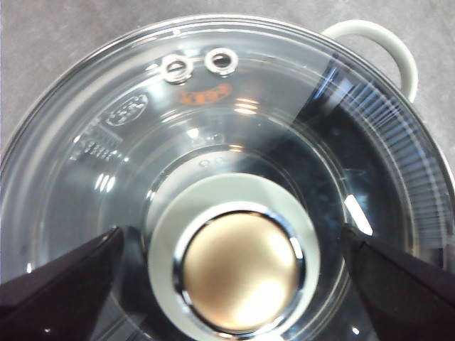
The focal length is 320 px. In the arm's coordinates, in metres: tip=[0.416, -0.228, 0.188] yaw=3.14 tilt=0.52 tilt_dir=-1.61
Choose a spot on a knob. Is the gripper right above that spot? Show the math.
Knob: pixel (238, 263)
Going straight down, the gripper lands at: (232, 236)
Gap right in the picture ≈ 0.002 m
Gap up in the picture ≈ -0.008 m
Picture right, in the arm's axes = (cos(yaw), sin(yaw)) = (cos(3.14), sin(3.14)) = (-1.000, 0.002)
Picture up, in the arm's axes = (-sin(yaw), cos(yaw)) = (-0.002, -1.000)
Move = gap right · picture right + gap up · picture up = 0.002 · (-1.000, 0.002) + (-0.008) · (-0.002, -1.000) = (-0.002, 0.008) m
Goal = tip + move = (0.416, -0.228) + (-0.002, 0.008) = (0.414, -0.220) m
Length of the move = √((-0.002)² + 0.008²) = 0.008 m
Lined up (within 0.02 m)? 0.008 < 0.02, so yes
